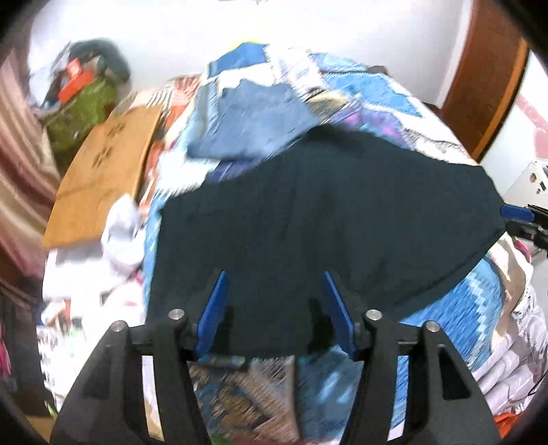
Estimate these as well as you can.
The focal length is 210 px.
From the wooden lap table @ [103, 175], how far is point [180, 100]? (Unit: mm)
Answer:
My estimate is 494 mm.
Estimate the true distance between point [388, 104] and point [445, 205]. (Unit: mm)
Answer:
Close to 395 mm.
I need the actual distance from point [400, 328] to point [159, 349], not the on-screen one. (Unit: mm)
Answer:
Looks like 90 mm.
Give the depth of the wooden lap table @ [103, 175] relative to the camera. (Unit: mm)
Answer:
Maybe 383 mm.
